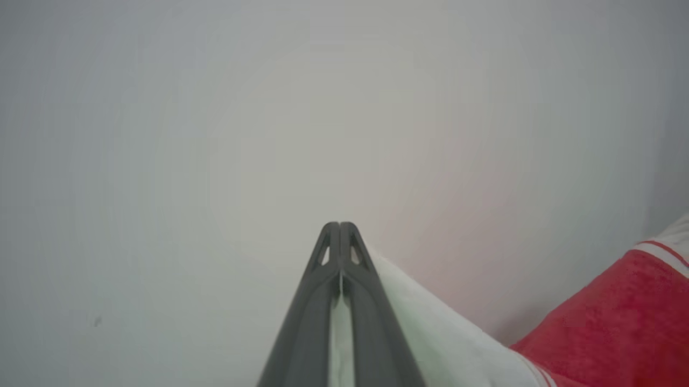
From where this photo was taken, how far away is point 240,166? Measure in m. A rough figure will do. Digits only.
0.29
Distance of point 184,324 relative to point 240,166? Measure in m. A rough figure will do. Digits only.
0.16
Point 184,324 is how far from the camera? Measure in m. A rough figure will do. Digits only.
0.21
